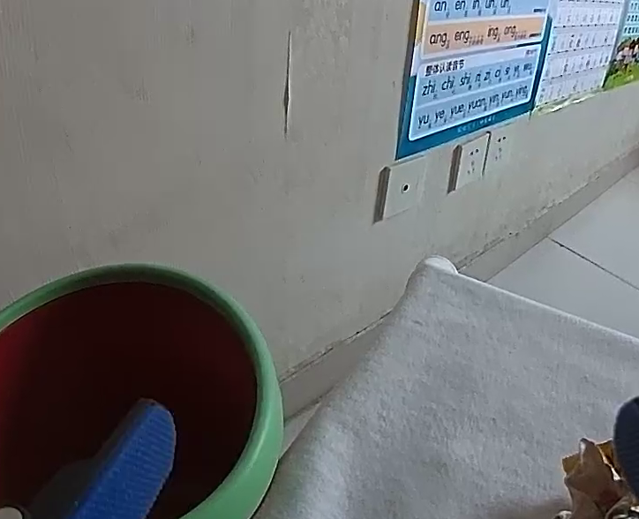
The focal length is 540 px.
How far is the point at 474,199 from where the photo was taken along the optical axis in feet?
3.208

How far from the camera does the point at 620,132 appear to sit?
143.0cm

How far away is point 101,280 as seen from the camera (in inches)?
15.71

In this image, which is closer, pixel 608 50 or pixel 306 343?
pixel 306 343

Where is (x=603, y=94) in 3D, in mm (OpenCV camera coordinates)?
(708, -424, 1200)

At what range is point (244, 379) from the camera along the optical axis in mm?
358

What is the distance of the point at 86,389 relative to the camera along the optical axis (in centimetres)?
43.5

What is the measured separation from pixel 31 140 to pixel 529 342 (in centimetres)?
43.6

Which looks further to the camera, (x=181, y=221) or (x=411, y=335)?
(x=181, y=221)

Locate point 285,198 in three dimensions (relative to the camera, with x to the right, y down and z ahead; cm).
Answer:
(-4.1, -7.3, 64.7)

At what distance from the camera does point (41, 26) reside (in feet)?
1.181

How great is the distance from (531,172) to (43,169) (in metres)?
0.975

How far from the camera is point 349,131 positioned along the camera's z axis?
0.664 meters

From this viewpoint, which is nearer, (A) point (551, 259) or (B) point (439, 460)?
(B) point (439, 460)

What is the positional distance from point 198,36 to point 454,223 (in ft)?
2.083

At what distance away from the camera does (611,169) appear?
4.934 ft

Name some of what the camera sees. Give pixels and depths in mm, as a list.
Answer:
- bin [99,411]: 453 mm

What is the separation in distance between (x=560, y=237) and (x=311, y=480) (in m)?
1.232
